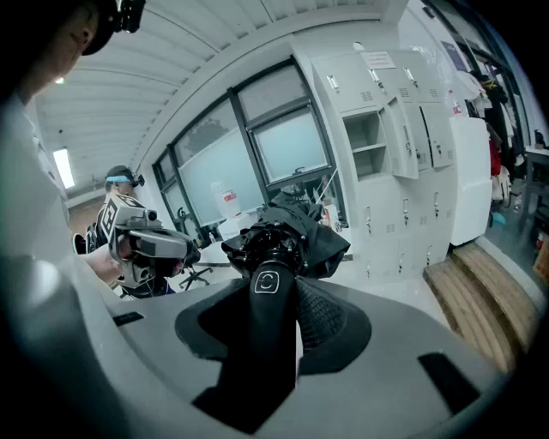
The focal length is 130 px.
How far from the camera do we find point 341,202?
148.0cm

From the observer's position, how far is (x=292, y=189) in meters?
1.678

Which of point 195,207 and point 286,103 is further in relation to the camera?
point 195,207

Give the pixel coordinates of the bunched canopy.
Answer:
(295, 231)

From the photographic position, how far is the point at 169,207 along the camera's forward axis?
261.1cm

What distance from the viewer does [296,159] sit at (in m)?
1.527

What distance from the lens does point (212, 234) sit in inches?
95.02

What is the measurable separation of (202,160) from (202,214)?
104.1 centimetres

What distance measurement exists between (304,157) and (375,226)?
111.6 centimetres

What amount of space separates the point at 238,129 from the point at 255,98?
482mm

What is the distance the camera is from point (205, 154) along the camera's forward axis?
190.2cm

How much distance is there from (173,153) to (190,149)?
520 mm

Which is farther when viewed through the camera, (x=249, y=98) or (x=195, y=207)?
(x=195, y=207)

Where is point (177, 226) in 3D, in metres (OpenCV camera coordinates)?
(-2.419, 0.225, 2.749)

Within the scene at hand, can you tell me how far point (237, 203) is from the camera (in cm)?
149.5

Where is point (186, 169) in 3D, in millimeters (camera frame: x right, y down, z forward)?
(-1725, -942, 2150)

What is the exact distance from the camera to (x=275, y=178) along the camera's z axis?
1.710 metres

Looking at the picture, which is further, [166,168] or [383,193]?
[166,168]
